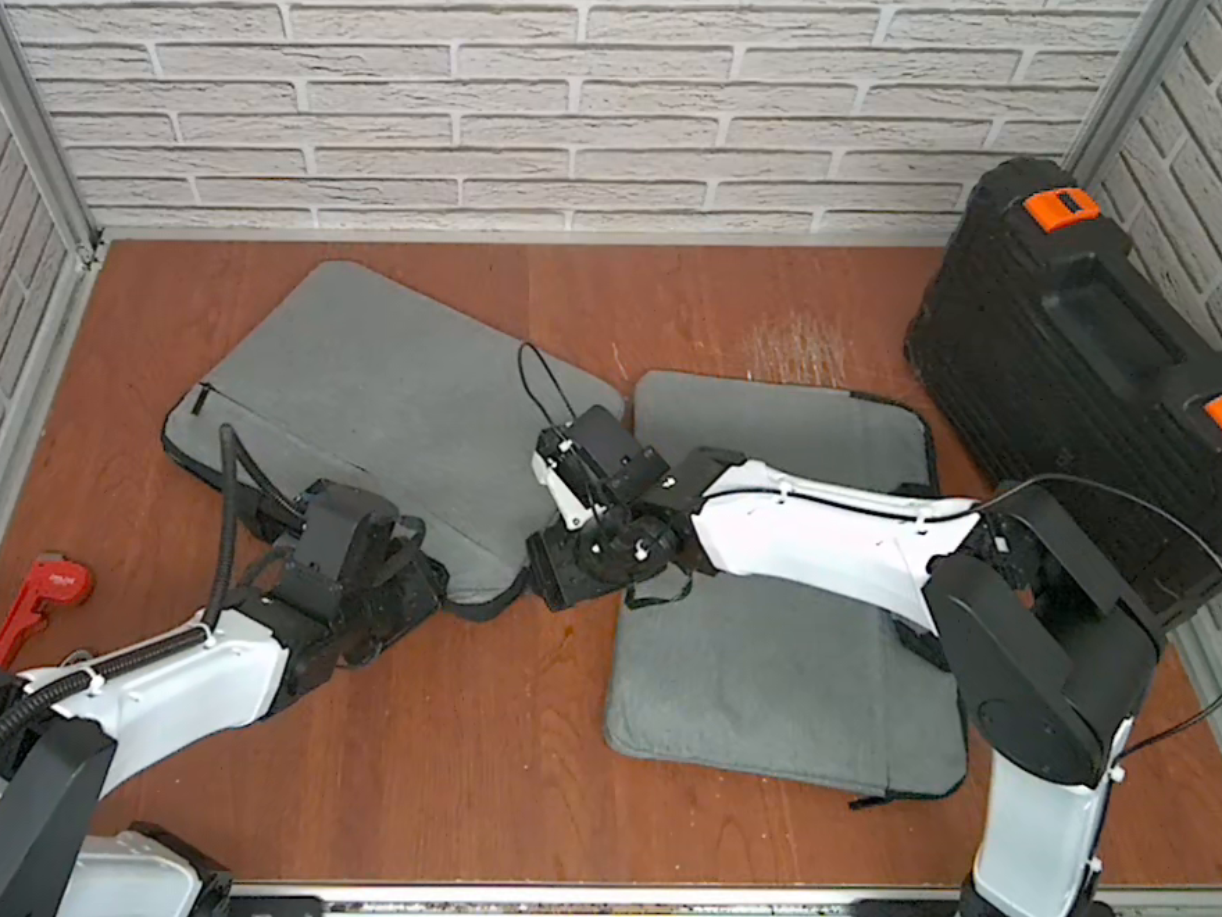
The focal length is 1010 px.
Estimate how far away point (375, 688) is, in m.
0.887
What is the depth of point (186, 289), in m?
1.185
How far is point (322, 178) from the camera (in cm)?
120.9
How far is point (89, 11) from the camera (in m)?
1.040
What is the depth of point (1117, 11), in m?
1.039
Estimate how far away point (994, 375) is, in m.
0.951
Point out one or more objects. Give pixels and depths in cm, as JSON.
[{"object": "black plastic tool case", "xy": [1050, 356], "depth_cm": 87.7}]
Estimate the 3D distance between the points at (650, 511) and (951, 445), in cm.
51.4
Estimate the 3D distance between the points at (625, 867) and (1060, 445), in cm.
51.8
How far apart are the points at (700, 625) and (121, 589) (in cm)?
53.8
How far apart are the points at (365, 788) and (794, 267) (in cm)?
75.4
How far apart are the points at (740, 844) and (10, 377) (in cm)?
88.2
